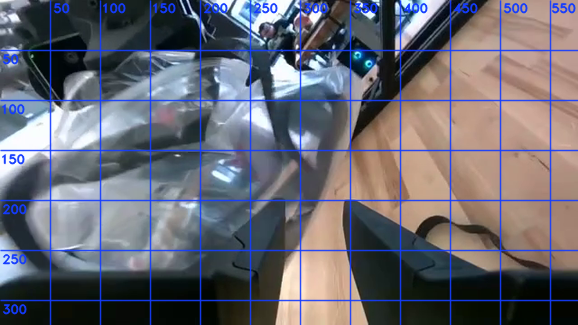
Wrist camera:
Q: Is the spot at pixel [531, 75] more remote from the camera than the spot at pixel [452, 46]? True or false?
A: False.
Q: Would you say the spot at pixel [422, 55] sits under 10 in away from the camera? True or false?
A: False.
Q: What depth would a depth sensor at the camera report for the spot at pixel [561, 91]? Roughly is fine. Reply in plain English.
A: About 10 in.
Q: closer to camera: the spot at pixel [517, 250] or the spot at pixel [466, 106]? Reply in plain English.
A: That's the spot at pixel [517, 250].
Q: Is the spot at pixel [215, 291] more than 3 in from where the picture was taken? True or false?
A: False.
